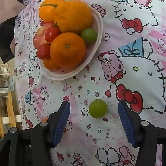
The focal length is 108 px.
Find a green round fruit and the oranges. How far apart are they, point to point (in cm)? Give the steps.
Green round fruit: pixel (97, 108), depth ≈ 17.6 cm
Oranges: pixel (67, 50), depth ≈ 17.2 cm
Offset across the image ≈ 10.9 cm
Depth offset = 17.6 − 17.2 = 0.4 cm
Distance = √(offset across the image² + depth offset²) = √(10.9² + 0.4²) = 10.9 cm
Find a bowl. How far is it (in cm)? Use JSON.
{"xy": [96, 41], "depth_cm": 20.2}
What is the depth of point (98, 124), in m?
0.190
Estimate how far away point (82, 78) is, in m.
0.224
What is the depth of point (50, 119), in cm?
8.4
